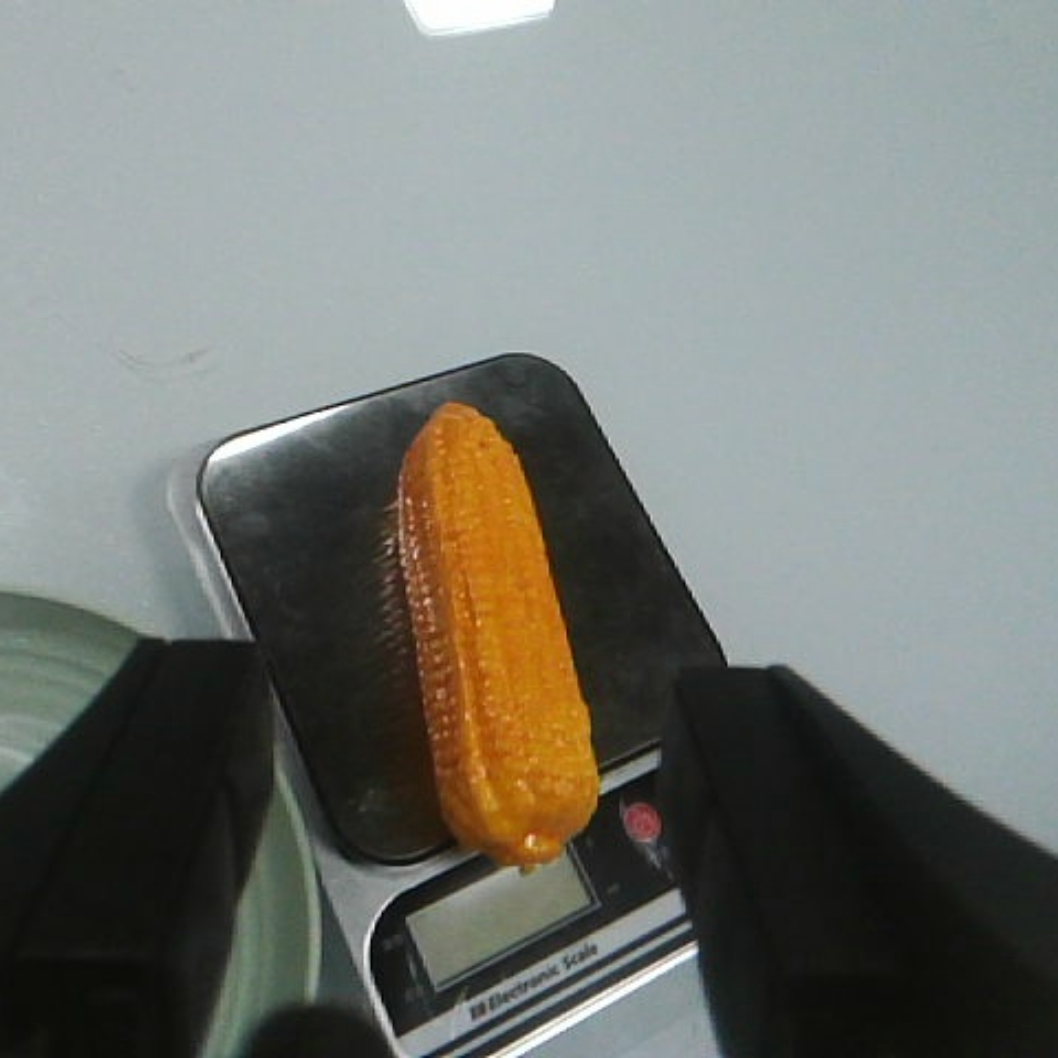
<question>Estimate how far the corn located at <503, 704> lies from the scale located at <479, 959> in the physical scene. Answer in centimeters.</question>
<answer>7.9 cm</answer>
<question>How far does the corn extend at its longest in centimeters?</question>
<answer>13.2 cm</answer>
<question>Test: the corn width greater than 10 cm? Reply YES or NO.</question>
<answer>NO</answer>
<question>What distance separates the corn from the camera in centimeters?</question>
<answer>27.7 cm</answer>
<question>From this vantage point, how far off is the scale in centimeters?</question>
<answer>30.1 cm</answer>
